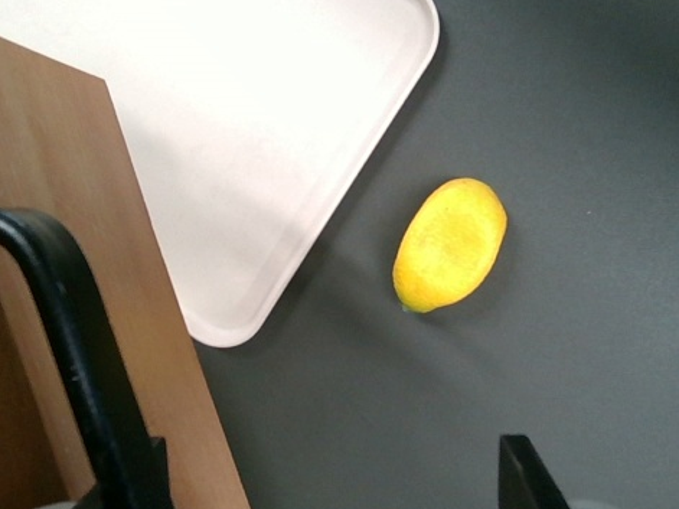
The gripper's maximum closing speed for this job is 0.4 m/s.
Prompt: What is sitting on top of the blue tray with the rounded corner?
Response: The tray with the rounded corner is white, not blue, and nothing is seen sitting on the part in view.

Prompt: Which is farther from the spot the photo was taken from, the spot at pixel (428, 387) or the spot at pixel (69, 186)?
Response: The spot at pixel (428, 387).

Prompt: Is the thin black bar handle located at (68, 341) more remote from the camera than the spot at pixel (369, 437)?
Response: No.

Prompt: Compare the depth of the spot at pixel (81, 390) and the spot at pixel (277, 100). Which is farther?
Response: The spot at pixel (277, 100).

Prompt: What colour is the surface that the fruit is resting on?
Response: The surface is dark grey.

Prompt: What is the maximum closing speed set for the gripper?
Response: The maximum closing speed is 0.4 m/s.

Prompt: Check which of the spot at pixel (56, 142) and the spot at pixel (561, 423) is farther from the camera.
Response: The spot at pixel (561, 423).

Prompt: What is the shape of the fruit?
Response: An elongated oval

